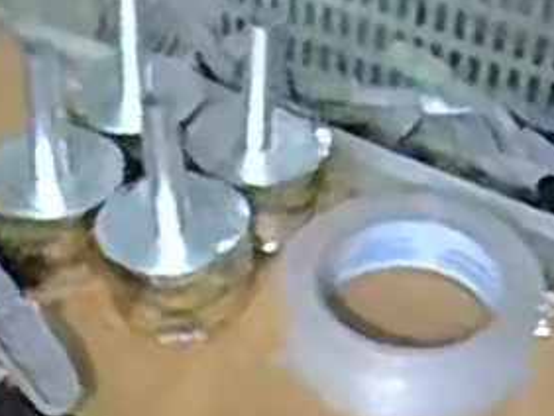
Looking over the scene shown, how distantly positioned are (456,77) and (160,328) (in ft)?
1.82

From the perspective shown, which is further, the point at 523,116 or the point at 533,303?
the point at 523,116

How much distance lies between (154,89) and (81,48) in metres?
0.15

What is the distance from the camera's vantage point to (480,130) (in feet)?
3.45

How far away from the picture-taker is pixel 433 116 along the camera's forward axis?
1.08 metres

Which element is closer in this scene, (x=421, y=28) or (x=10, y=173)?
(x=10, y=173)

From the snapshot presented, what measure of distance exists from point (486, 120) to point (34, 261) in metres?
0.55

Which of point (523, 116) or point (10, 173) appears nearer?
point (10, 173)

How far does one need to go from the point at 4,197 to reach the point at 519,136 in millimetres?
520

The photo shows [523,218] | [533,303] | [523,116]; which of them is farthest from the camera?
[523,116]

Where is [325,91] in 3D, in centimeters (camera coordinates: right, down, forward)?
(4.0, -9.6, 112.0)

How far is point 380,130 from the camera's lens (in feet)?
3.60

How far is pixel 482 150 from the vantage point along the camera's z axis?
3.396ft

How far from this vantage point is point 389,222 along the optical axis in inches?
23.11

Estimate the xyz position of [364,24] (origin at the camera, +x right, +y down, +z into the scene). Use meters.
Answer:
(0.069, -0.146, 1.082)

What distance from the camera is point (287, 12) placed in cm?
112.7

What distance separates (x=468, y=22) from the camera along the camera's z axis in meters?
1.04

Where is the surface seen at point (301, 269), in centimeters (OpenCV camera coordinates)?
(1.0, 2.5, 54.9)

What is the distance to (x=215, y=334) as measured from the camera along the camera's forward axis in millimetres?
579

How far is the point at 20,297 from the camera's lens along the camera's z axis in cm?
56.0

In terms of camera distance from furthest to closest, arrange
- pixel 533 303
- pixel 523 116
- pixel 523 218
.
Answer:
1. pixel 523 116
2. pixel 523 218
3. pixel 533 303

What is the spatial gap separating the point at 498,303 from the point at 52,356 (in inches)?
7.55

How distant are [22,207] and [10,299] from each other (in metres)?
0.05
